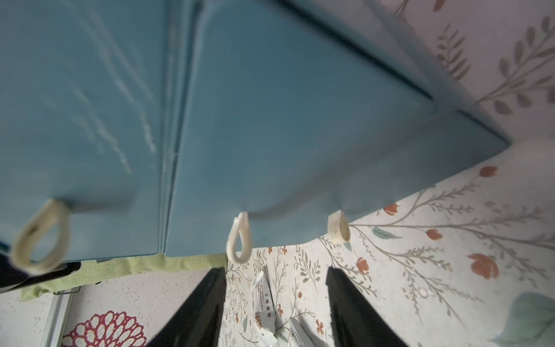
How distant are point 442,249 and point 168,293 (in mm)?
736

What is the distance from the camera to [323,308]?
0.659ft

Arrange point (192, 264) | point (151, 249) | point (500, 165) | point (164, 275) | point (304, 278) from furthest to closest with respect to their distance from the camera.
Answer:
point (164, 275) → point (192, 264) → point (304, 278) → point (151, 249) → point (500, 165)

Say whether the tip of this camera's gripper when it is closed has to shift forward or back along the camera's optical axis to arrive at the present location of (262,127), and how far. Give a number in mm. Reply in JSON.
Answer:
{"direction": "back", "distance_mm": 42}

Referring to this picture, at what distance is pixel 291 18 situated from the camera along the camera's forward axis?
0.036m

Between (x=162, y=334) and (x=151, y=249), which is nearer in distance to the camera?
(x=162, y=334)

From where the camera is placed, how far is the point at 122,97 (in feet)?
0.141

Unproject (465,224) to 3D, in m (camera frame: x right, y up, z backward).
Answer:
(0.112, -0.030, -0.114)

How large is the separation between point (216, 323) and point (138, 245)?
0.084m

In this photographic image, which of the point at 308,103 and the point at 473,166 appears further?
the point at 473,166

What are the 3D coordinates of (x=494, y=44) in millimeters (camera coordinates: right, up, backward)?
(124, 66, -109)

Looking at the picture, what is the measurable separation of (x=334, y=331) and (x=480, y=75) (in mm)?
153

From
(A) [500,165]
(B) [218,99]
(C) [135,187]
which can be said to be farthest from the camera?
(A) [500,165]

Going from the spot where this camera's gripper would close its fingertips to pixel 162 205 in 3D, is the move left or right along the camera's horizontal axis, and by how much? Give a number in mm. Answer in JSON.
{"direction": "left", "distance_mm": 53}

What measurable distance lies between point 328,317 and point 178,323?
18.1 centimetres

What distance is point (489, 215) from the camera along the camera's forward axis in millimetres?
105

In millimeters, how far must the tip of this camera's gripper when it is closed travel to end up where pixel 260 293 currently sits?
235

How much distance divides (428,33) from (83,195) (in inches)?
8.62

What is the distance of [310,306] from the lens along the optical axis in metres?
0.218

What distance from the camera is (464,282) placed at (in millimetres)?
111

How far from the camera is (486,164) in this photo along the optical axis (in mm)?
108

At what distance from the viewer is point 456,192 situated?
0.119 m

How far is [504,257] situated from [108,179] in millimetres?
181

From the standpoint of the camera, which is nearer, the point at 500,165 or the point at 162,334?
the point at 162,334

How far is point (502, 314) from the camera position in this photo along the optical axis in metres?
0.098

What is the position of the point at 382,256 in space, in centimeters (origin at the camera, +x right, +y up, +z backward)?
(8.6, -6.4, -15.4)

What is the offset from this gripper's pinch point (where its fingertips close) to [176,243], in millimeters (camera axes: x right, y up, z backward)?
(-69, 3, -39)
